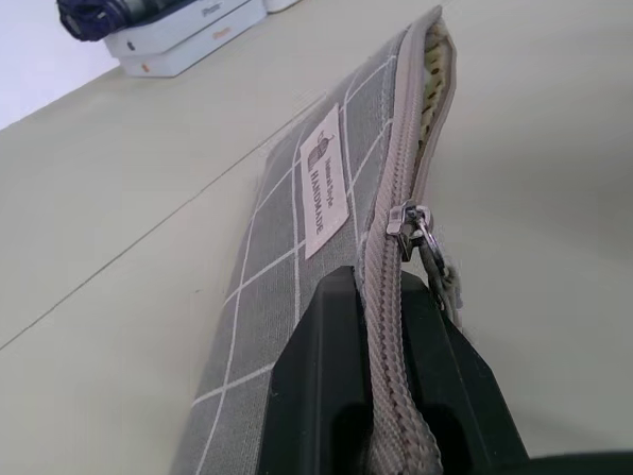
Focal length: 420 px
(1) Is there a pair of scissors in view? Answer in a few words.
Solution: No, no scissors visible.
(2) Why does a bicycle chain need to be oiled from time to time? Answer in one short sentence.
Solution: Oil reduces friction and wear between the links and helps to prevent rust.
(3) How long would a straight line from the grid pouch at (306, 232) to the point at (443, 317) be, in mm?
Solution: 75 millimetres.
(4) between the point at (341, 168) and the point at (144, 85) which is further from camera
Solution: The point at (144, 85).
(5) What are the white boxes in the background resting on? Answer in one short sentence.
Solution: The white boxes are resting on the pale tabletop.
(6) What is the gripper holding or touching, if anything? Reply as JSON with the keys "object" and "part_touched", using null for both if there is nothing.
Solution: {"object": "grey pouch with white grid lines", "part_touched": "zipper edge"}
